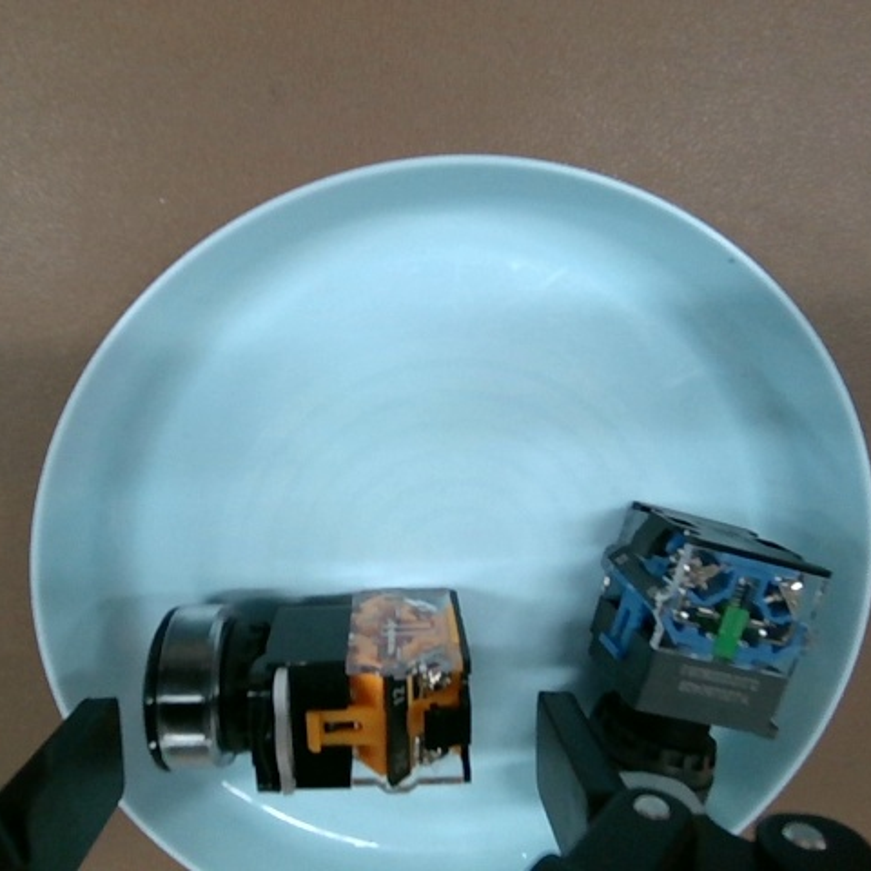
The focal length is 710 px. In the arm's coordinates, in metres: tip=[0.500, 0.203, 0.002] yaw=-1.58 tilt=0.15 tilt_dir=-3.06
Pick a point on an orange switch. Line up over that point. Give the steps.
Orange switch: pixel (336, 692)
Where the gripper would land: (333, 709)
Offset right in the image ~ 0.002 m
Offset up in the image ~ 0.019 m
Image right, in the arm's axes = (cos(yaw), sin(yaw)) = (cos(-1.58), sin(-1.58)) = (-0.009, -1.000)
Image up, in the arm's axes = (-sin(yaw), cos(yaw)) = (1.000, -0.009)
Move = offset right * image right + offset up * image up = 0.002 * (-0.009, -1.000) + 0.019 * (1.000, -0.009) = (0.019, -0.002) m
Target = tip + move = (0.500, 0.203) + (0.019, -0.002) = (0.519, 0.201) m
Length of the move = sqrt(0.019**2 + (-0.002)**2) = 0.019 m
Lined up before moving (within 0.02 m)? 0.019 < 0.02, so yes
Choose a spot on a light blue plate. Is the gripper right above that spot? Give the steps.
Light blue plate: pixel (465, 398)
Where the gripper would land: (333, 709)
Offset right in the image ~ 0.032 m
Offset up in the image ~ 0.070 m
Image right, in the arm's axes = (cos(yaw), sin(yaw)) = (cos(-1.58), sin(-1.58)) = (-0.009, -1.000)
Image up, in the arm's axes = (-sin(yaw), cos(yaw)) = (1.000, -0.009)
Move = offset right * image right + offset up * image up = 0.032 * (-0.009, -1.000) + 0.070 * (1.000, -0.009) = (0.070, -0.033) m
Target = tip + move = (0.500, 0.203) + (0.070, -0.033) = (0.570, 0.170) m
Length of the move = sqrt(0.070**2 + (-0.033)**2) = 0.077 m
Lined up (within 0.02 m)? 0.077 >= 0.02, so no
